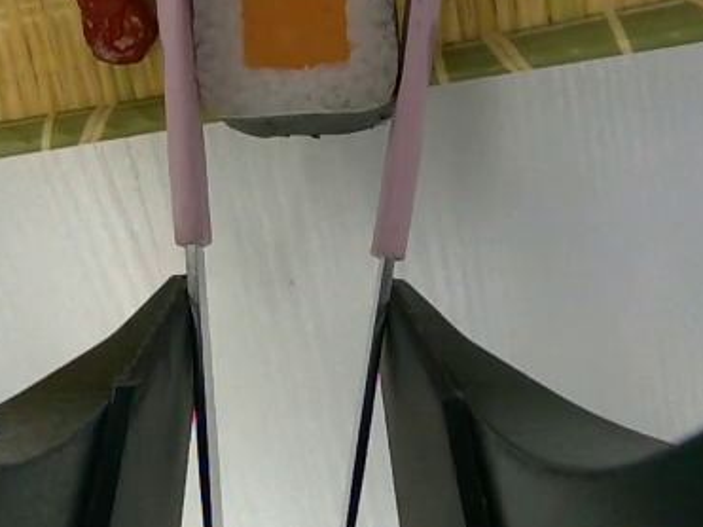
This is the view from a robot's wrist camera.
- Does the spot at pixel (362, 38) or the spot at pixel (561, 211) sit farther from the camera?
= spot at pixel (561, 211)
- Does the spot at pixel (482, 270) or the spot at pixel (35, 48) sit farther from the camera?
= spot at pixel (482, 270)
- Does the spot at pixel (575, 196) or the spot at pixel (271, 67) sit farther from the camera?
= spot at pixel (575, 196)
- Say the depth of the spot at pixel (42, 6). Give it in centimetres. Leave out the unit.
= 16.6
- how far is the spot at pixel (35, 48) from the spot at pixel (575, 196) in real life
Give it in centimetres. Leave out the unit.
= 14.0
